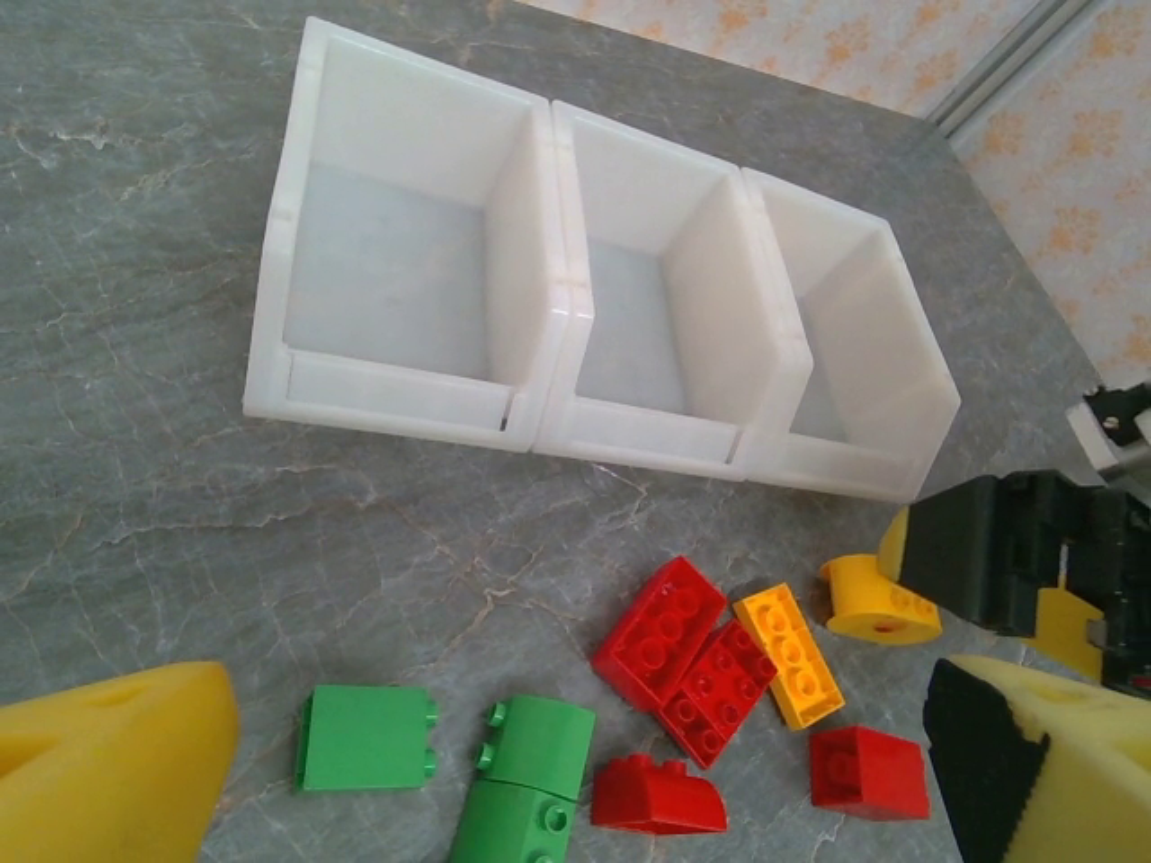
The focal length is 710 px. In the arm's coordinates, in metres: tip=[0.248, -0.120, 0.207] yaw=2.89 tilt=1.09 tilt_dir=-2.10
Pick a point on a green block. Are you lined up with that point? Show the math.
Green block: pixel (362, 732)
Going straight down, the gripper lands at: (325, 808)
Offset right in the image ~ 0.003 m
Offset up in the image ~ 0.019 m
Image right, in the arm's axes = (cos(yaw), sin(yaw)) = (cos(2.89), sin(2.89)) = (-0.969, 0.249)
Image up, in the arm's axes = (-sin(yaw), cos(yaw)) = (-0.249, -0.969)
Move = offset right * image right + offset up * image up = 0.003 * (-0.969, 0.249) + 0.019 * (-0.249, -0.969) = (-0.008, -0.018) m
Target = tip + move = (0.248, -0.120) + (-0.008, -0.018) = (0.240, -0.138) m
Distance to move = sqrt((-0.008)**2 + (-0.018)**2) = 0.01970 m
Lined up (within 0.02 m)? 0.01970 < 0.02, so yes
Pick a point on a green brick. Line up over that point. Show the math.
Green brick: pixel (536, 747)
Going straight down, the gripper lands at: (325, 808)
Offset right in the image ~ 0.068 m
Offset up in the image ~ 0.021 m
Image right, in the arm's axes = (cos(yaw), sin(yaw)) = (cos(2.89), sin(2.89)) = (-0.969, 0.249)
Image up, in the arm's axes = (-sin(yaw), cos(yaw)) = (-0.249, -0.969)
Move = offset right * image right + offset up * image up = 0.068 * (-0.969, 0.249) + 0.021 * (-0.249, -0.969) = (-0.071, -0.003) m
Target = tip + move = (0.248, -0.120) + (-0.071, -0.003) = (0.177, -0.123) m
Distance to move = sqrt((-0.071)**2 + (-0.003)**2) = 0.071 m
Lined up already (within 0.02 m)? 0.071 >= 0.02, so no
